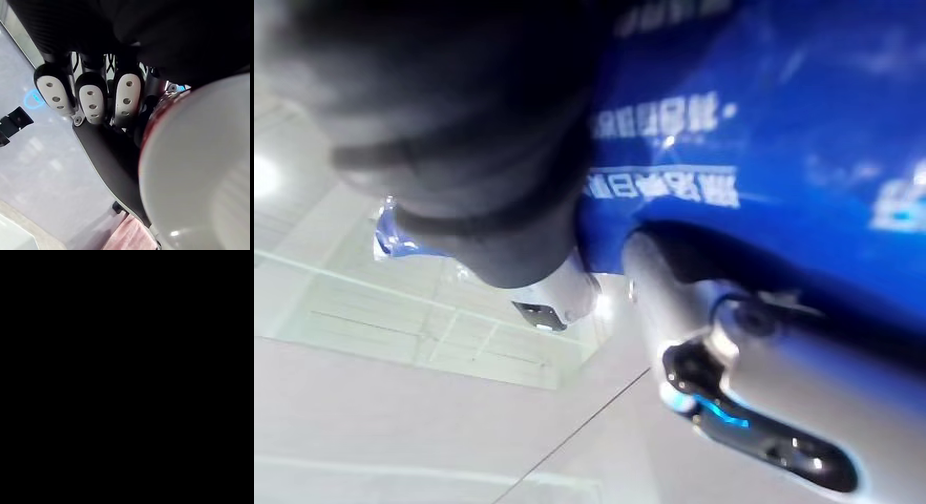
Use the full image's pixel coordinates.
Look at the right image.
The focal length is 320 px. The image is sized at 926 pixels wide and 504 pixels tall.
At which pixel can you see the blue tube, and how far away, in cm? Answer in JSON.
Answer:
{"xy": [759, 127], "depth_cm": 7.4}

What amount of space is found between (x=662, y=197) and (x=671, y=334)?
0.036 metres

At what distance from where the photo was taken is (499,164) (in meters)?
0.069

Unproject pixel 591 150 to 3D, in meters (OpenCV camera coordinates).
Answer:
(0.002, -0.027, 0.077)

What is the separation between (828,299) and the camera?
6.3 centimetres

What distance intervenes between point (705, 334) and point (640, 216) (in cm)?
3.4

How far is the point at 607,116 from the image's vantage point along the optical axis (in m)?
0.088

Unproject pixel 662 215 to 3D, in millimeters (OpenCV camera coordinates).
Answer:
(19, -11, 76)

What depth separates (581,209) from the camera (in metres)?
0.089

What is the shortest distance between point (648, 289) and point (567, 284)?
4.4 cm

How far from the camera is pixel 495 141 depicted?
0.214 ft

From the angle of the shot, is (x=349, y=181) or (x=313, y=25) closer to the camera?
(x=313, y=25)

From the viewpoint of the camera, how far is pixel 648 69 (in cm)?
7.8

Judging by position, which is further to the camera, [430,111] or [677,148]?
[677,148]

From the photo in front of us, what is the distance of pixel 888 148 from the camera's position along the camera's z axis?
2.42 inches

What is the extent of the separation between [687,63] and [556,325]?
0.104 metres

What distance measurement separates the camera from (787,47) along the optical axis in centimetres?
6.3
